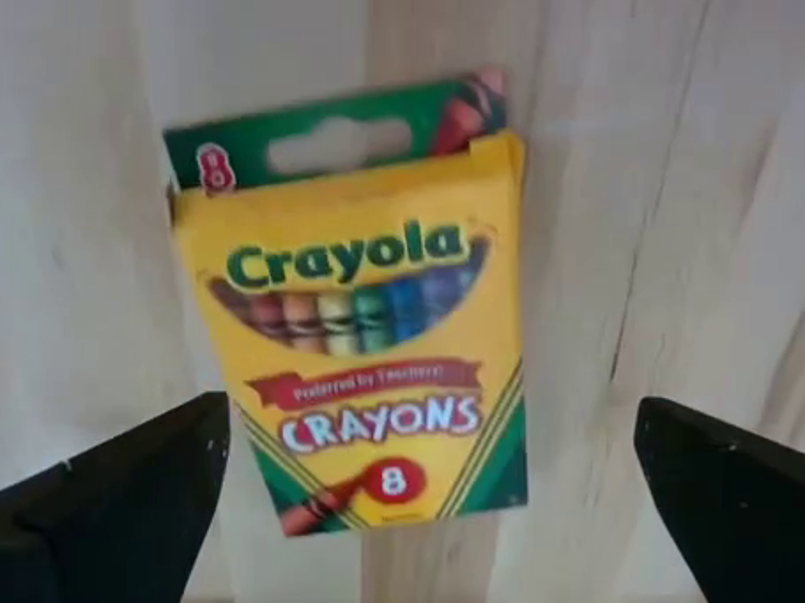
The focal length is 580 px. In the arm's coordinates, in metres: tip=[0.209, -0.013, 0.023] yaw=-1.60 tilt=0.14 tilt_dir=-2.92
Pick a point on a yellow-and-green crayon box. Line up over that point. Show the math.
Yellow-and-green crayon box: at (356, 301)
Going straight down, the gripper lands at: (424, 344)
Gap right in the picture ~ -0.015 m
Gap up in the picture ~ 0.012 m
Picture right, in the arm's axes = (cos(yaw), sin(yaw)) = (cos(-1.60), sin(-1.60)) = (-0.029, -1.000)
Picture up, in the arm's axes = (-sin(yaw), cos(yaw)) = (1.000, -0.029)
Move = gap right * picture right + gap up * picture up = -0.015 * (-0.029, -1.000) + 0.012 * (1.000, -0.029) = (0.012, 0.015) m
Target = tip + move = (0.209, -0.013) + (0.012, 0.015) = (0.221, 0.002) m
Length of the move = sqrt(0.012**2 + 0.015**2) = 0.019 m
Lined up already (within 0.02 m)? 0.019 < 0.02, so yes
